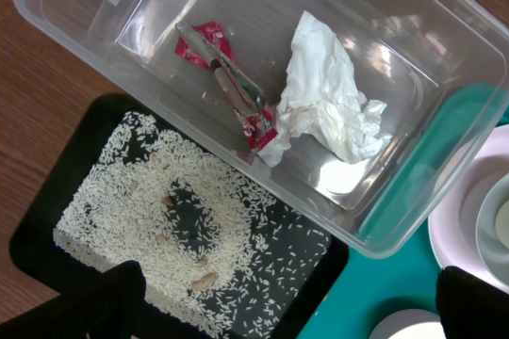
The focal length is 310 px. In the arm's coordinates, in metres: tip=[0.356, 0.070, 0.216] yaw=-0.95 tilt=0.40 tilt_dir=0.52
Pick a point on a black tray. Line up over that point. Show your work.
Black tray: at (41, 259)
Where the gripper would land: (284, 208)
Error right in the image ~ -0.250 m
Error up in the image ~ -0.072 m
Image right, in the arm's axes = (cos(yaw), sin(yaw)) = (cos(-0.95), sin(-0.95)) = (0.582, -0.813)
Image up, in the arm's axes = (-sin(yaw), cos(yaw)) = (0.813, 0.582)
Move = error right * image right + error up * image up = -0.250 * (0.582, -0.813) + (-0.072) * (0.813, 0.582) = (-0.204, 0.161) m
Goal = tip + move = (0.356, 0.070) + (-0.204, 0.161) = (0.152, 0.231) m
Distance to move = sqrt((-0.204)**2 + 0.161**2) = 0.260 m
Already lined up (within 0.02 m)? 0.260 >= 0.02, so no
